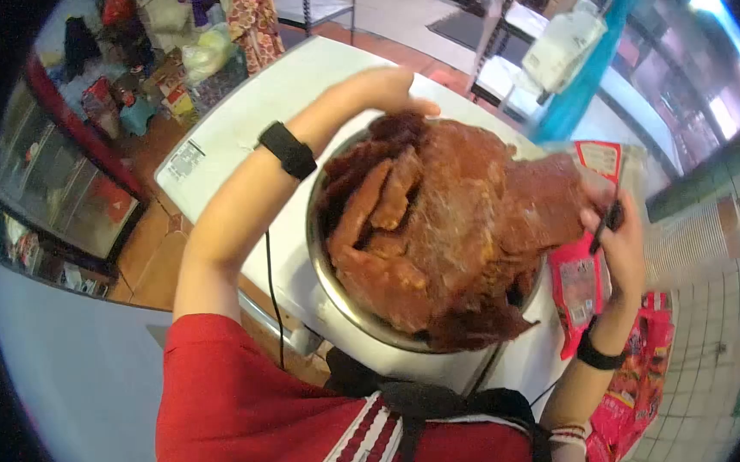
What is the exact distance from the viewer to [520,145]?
613 millimetres

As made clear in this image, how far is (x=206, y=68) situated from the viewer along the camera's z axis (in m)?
1.156

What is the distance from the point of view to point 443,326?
301 mm

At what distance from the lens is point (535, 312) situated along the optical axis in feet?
1.475

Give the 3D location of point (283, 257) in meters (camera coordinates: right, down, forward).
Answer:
(-0.152, 0.045, 0.446)

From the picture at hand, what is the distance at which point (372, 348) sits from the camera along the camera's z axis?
1.373ft

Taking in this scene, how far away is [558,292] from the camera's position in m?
0.439

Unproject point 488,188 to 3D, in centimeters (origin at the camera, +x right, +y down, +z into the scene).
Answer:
(12.0, -4.4, 25.0)

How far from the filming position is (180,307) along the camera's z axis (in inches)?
7.03

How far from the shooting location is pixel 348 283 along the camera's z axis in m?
0.315

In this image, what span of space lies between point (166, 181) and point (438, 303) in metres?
0.653

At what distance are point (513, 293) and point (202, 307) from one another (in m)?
0.355

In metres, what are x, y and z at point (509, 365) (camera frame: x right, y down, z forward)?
(0.263, 0.259, 0.409)

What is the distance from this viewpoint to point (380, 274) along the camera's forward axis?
10.55 inches
